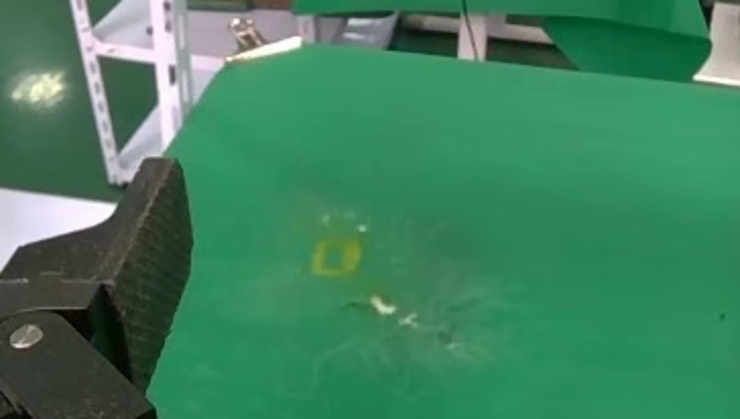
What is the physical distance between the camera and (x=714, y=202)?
2.121ft

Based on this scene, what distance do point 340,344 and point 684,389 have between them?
7.87 inches

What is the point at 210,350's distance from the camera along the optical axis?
1.728 feet

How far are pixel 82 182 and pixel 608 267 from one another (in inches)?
56.22

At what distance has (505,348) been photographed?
0.53 m

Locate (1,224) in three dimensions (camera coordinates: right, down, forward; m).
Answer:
(-0.314, 0.012, 0.771)

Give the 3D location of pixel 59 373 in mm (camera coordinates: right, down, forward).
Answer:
(-35, 18, 103)

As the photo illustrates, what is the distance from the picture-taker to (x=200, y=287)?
1.860 ft

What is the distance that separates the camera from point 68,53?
2186 millimetres

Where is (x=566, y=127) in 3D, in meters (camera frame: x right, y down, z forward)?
(0.161, -0.068, 0.716)

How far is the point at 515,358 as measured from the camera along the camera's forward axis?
0.53m

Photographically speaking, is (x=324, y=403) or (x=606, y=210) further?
(x=606, y=210)

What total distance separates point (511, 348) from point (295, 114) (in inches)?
11.23

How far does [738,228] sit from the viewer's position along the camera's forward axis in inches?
24.48

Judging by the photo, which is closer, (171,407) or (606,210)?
(171,407)

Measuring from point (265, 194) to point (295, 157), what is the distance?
0.161ft

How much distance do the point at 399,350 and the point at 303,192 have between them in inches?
6.38

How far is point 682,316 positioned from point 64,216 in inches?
20.35

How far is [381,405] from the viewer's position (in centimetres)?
49.9

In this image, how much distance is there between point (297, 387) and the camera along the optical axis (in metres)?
0.51
